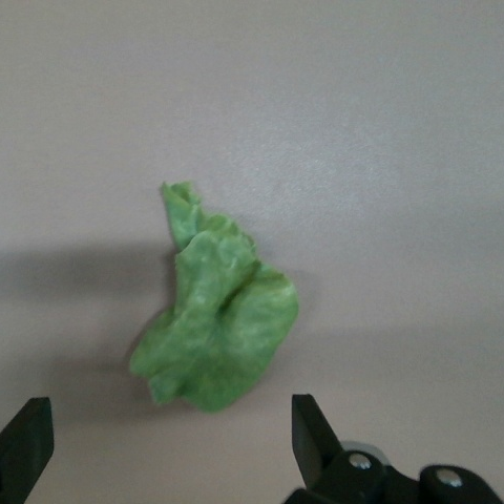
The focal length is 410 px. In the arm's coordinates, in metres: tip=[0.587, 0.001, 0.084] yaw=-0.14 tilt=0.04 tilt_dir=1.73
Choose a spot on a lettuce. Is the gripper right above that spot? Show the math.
Lettuce: pixel (218, 330)
Going straight down, the gripper lands at: (180, 354)
Error right in the picture ≈ 0.020 m
Error up in the picture ≈ 0.013 m
Picture right, in the arm's axes = (cos(yaw), sin(yaw)) = (cos(-0.14), sin(-0.14)) = (0.990, -0.140)
Picture up, in the arm's axes = (-sin(yaw), cos(yaw)) = (0.140, 0.990)
Move = error right × picture right + error up × picture up = 0.020 × (0.990, -0.140) + 0.013 × (0.140, 0.990) = (0.022, 0.010) m
New position = tip + move = (0.587, 0.001) + (0.022, 0.010) = (0.609, 0.011) m
Length of the move = √(0.022² + 0.010²) = 0.024 m
Lined up (within 0.02 m)? 0.024 ≥ 0.02, so no
